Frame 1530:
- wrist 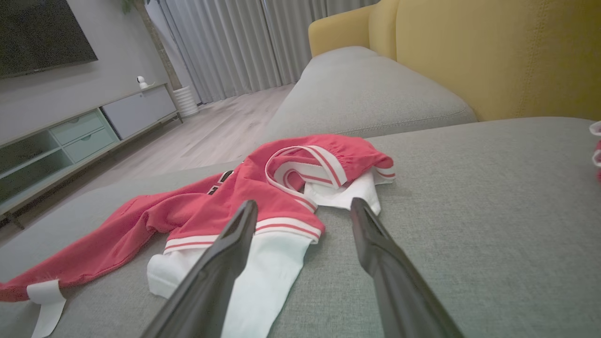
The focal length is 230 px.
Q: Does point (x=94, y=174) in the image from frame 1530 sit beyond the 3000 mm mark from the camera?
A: no
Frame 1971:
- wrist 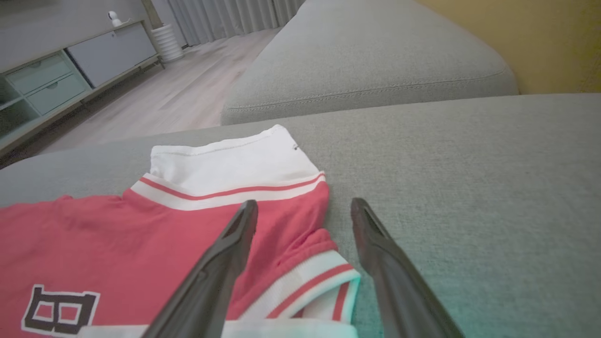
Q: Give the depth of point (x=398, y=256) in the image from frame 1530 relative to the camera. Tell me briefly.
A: Roughly 76 mm from the viewpoint.
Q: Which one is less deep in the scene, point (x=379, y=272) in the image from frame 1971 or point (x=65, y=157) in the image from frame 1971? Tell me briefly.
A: point (x=379, y=272) in the image from frame 1971
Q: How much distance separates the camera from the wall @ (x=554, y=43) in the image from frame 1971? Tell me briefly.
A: Roughly 315 mm from the viewpoint.
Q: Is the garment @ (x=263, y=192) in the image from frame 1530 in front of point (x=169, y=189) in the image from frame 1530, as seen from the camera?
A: yes
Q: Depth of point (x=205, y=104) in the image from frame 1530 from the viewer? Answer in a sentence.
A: The depth is 3801 mm.
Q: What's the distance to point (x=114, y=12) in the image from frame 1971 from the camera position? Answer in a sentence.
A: The depth is 2114 mm.
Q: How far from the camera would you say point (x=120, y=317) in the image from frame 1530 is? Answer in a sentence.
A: It's about 199 mm away.
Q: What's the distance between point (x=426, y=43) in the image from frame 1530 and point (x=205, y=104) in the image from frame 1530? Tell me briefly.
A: Looks like 3701 mm.
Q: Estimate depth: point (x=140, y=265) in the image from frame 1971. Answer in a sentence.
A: It's about 140 mm away.
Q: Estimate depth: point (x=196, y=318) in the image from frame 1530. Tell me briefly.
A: About 60 mm from the camera.
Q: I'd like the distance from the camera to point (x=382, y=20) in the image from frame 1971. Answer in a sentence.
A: It's roughly 583 mm from the lens.
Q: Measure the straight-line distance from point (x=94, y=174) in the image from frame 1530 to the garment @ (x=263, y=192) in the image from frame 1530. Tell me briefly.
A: Around 2434 mm.
